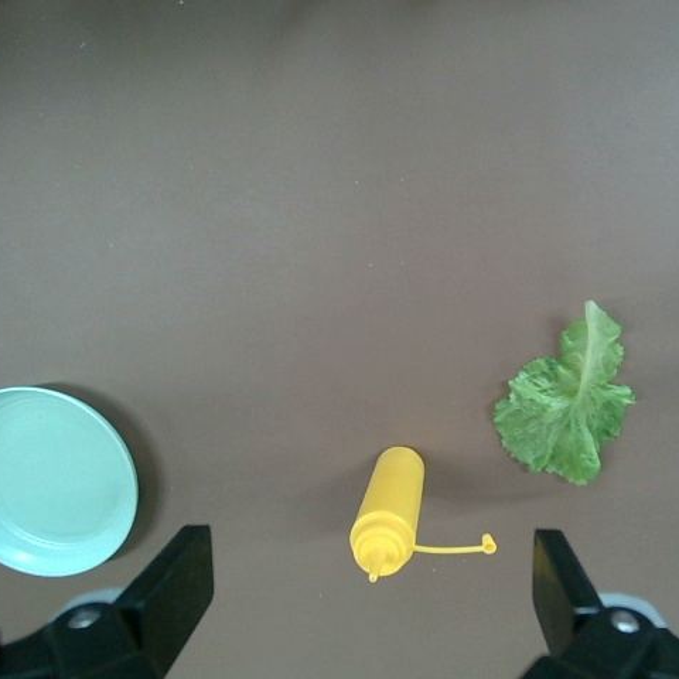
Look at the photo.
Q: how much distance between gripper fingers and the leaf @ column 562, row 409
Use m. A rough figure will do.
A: 0.36m
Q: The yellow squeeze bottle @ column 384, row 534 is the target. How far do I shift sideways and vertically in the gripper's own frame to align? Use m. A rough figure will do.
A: left by 0.01m and down by 0.10m
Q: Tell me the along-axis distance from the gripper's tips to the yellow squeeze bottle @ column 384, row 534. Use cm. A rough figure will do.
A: 21cm
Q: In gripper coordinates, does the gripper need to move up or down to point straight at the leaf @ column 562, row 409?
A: down
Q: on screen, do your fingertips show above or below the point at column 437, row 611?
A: above
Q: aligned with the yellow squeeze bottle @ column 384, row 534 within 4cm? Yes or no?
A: no
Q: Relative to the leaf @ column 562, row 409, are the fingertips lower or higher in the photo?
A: lower
